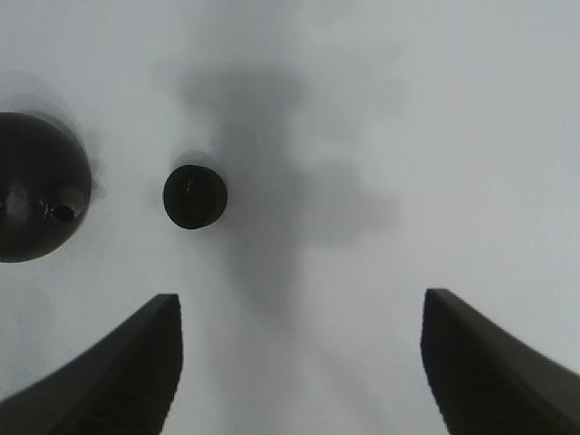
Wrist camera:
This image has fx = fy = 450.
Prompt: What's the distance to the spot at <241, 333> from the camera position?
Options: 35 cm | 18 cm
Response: 35 cm

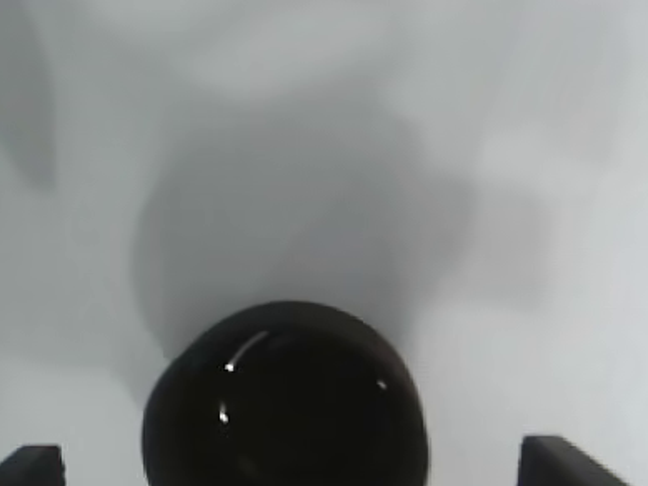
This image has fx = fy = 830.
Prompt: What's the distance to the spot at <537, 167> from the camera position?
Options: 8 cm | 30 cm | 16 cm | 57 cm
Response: 16 cm

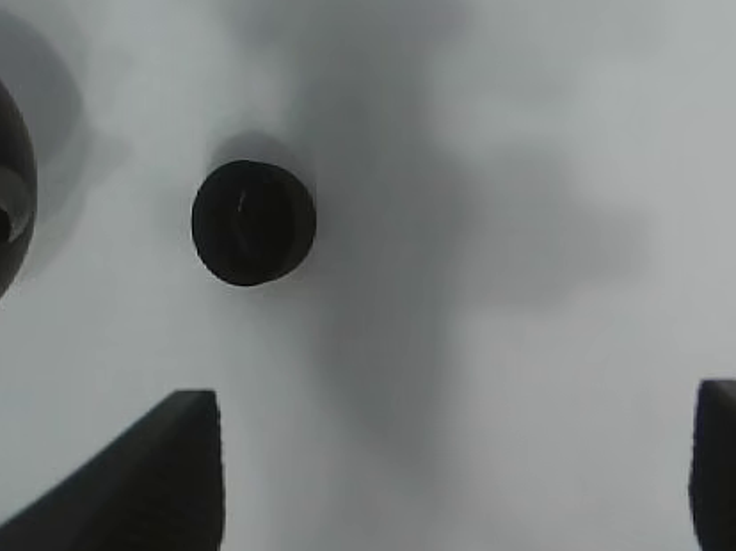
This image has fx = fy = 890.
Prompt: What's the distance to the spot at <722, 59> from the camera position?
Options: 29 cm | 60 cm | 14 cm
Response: 29 cm

